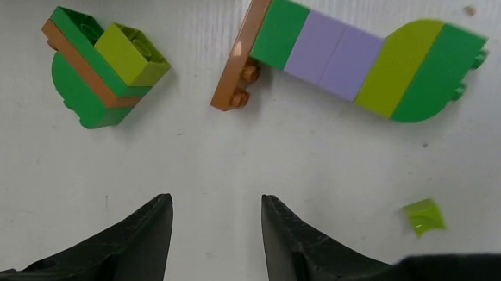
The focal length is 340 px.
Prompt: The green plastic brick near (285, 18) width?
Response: 0.02 m.

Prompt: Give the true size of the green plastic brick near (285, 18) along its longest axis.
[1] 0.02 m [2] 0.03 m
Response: [2] 0.03 m

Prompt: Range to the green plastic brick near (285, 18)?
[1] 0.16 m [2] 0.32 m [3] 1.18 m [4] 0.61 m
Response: [1] 0.16 m

